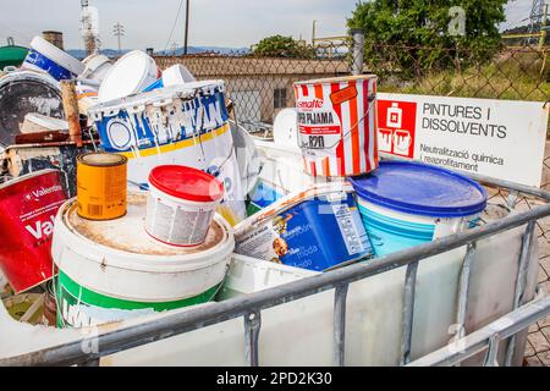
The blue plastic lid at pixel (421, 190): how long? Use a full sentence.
At full length, the blue plastic lid at pixel (421, 190) measures close to 0.29 m.
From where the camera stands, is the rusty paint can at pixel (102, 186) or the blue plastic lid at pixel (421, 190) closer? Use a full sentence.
Of the two, the rusty paint can at pixel (102, 186) and the blue plastic lid at pixel (421, 190), the one nearest the camera is the rusty paint can.
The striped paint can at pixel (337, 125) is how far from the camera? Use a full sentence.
The striped paint can at pixel (337, 125) is at a depth of 1.41 m.
